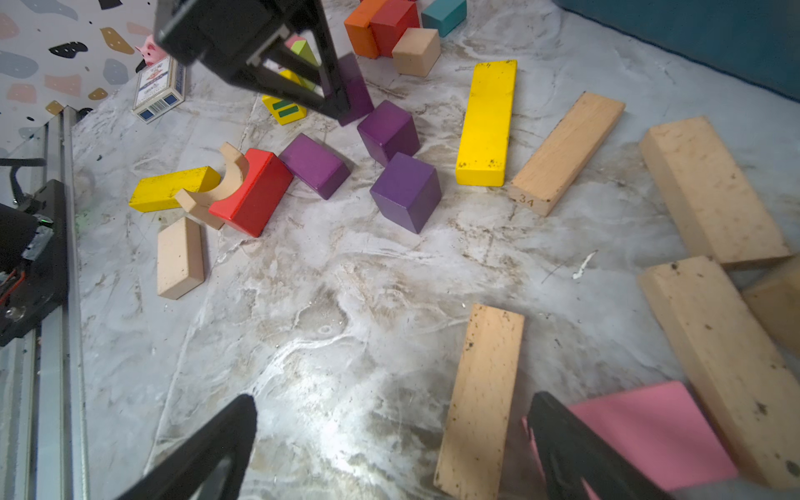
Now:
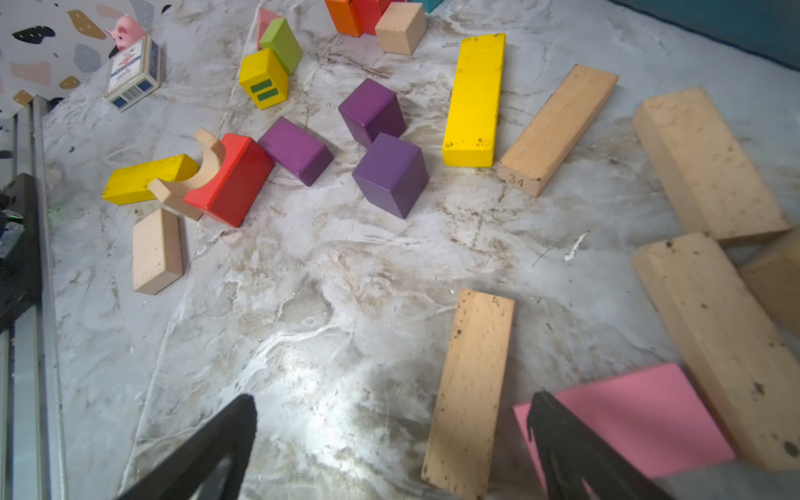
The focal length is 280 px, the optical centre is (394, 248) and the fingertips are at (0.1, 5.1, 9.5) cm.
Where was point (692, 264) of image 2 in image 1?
[696, 286]
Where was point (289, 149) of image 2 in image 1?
[308, 164]
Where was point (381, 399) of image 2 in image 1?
[394, 408]
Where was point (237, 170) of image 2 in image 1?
[259, 183]
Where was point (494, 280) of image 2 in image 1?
[504, 295]
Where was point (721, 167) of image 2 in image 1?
[724, 194]
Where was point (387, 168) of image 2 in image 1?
[404, 187]
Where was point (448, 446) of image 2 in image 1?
[460, 455]
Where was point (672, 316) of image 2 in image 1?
[677, 336]
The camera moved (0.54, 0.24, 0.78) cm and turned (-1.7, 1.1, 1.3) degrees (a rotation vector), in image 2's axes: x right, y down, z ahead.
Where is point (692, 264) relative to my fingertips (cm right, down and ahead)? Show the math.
Match in image 1: (696, 286)
Lens distortion: small
Corrected for the turn = (696, 286) rotated by (1.7, -1.1, -1.3) degrees = (684, 270)
Parallax in x = 684 − 692 = -8 px, too small to triangulate
Depth by eye ≈ 11.2 cm
Right of the camera = (x − centre x) × depth / focal length = (692 − 394) × 11.2 / 280 = 11.9 cm
Down from the camera = (y − centre y) × depth / focal length = (264 − 248) × 11.2 / 280 = 0.6 cm
Offset = (right, down, depth) − fingertips = (11.9, 0.6, 11.2) − (0.1, 5.1, 9.5) = (11.8, -4.5, 1.7) cm
If I closed now, would that point be between the fingertips? no
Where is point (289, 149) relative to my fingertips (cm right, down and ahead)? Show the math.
Match in image 1: (308, 164)
Lens distortion: small, but non-square pixels can throw off triangulation
Depth by eye ≈ 20.4 cm
Right of the camera ≈ -7.6 cm
Down from the camera ≈ -6.7 cm
Offset = (right, down, depth) − fingertips = (-7.6, -6.7, 20.4) − (0.1, 5.1, 9.5) = (-7.7, -11.8, 10.9) cm
If I closed now, would that point be between the fingertips? no
